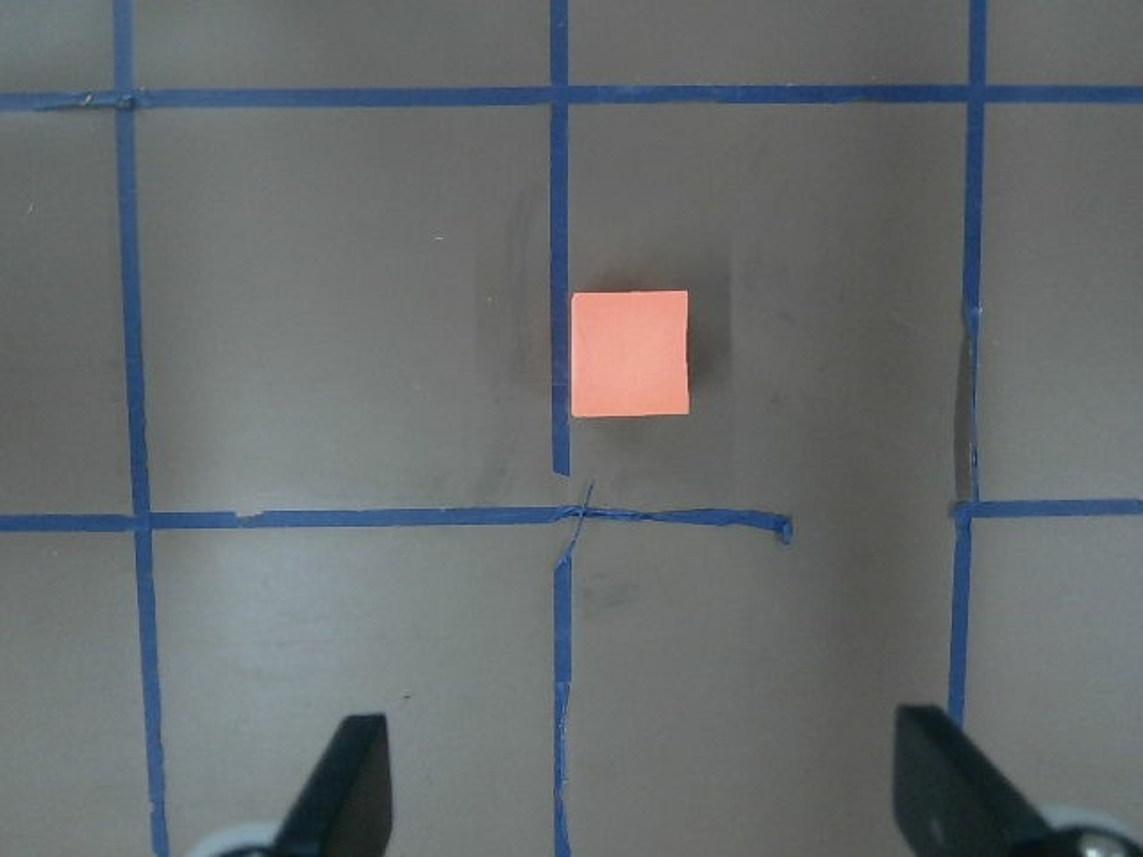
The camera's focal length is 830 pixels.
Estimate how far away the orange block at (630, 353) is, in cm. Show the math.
Real size ~ 6.1 cm
Edge pixels: (630, 293), (630, 415)
Size in the image = 415 - 293 = 122 px
Distance = focal length * real size / size in the image = 830 * 6.1 / 122 = 41.5 cm
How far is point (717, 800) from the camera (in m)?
0.505
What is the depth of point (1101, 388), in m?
0.484
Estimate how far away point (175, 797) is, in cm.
49.9
